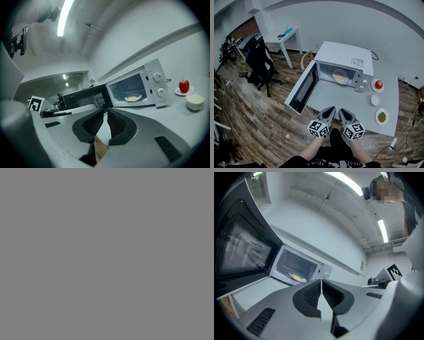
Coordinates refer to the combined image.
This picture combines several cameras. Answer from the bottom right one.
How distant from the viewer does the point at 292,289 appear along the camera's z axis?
63 millimetres

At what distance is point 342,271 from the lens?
1815mm

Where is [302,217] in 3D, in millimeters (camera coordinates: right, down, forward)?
(-555, -1260, 1346)

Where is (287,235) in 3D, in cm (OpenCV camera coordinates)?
(-95.0, -60.1, 126.4)

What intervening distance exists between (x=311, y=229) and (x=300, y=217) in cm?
57.8

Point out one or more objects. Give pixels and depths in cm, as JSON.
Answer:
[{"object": "plate", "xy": [296, 277], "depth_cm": 32.4}]

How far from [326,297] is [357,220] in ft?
9.028

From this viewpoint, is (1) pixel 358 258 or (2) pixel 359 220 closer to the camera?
(2) pixel 359 220

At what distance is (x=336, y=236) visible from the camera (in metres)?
1.758

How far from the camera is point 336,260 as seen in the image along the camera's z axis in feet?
5.627

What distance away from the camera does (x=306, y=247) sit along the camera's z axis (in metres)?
1.447

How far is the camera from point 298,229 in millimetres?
1272

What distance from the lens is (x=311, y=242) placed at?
1.393 meters

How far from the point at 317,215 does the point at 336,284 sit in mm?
2150

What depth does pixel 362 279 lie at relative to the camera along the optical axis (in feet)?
7.742

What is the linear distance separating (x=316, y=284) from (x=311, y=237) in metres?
1.452

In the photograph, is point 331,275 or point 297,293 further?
point 331,275
